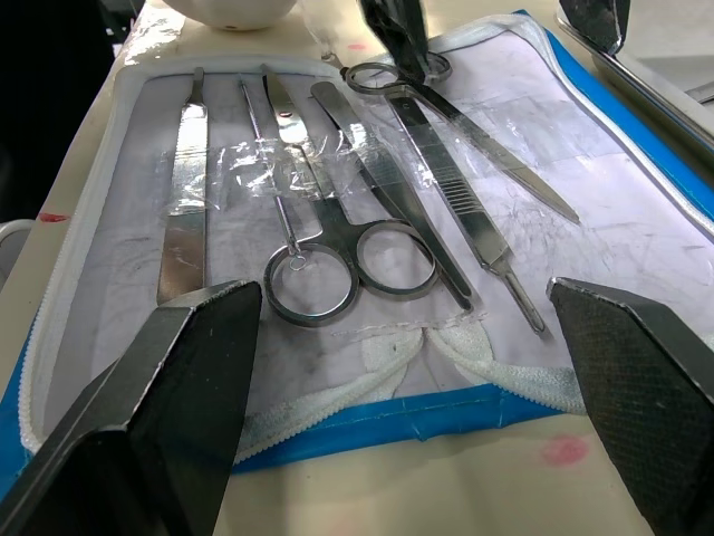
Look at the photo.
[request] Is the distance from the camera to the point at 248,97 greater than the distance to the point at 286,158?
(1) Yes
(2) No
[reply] 1
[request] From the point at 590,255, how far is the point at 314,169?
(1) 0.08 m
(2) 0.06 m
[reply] 1
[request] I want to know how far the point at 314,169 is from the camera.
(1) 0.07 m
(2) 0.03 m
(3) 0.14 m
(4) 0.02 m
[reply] 3
